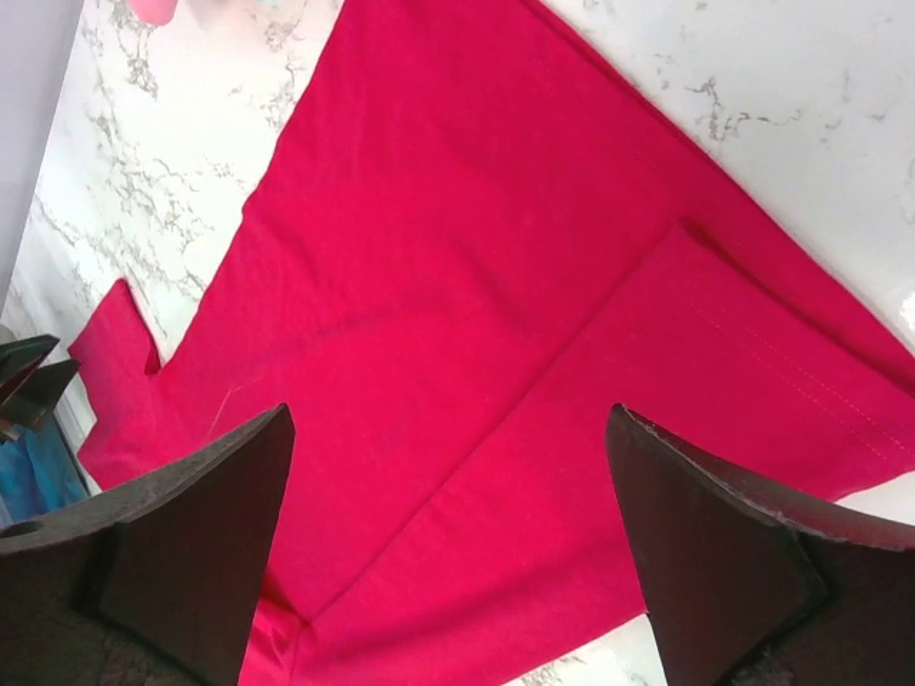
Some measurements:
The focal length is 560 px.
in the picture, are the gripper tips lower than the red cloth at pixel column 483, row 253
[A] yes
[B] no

A

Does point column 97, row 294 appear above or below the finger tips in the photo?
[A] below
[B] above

B

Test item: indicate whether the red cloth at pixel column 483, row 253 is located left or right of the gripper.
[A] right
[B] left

A

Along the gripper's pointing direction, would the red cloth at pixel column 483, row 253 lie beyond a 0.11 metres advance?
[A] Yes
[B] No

A

